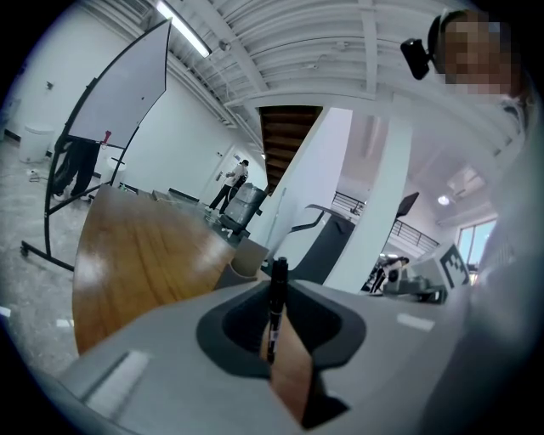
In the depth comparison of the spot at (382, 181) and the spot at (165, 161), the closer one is the spot at (382, 181).
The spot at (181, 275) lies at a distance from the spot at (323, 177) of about 2.31 m.
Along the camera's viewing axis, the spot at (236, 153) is 3.48 m out.
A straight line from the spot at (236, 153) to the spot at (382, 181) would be 3.71 m long.
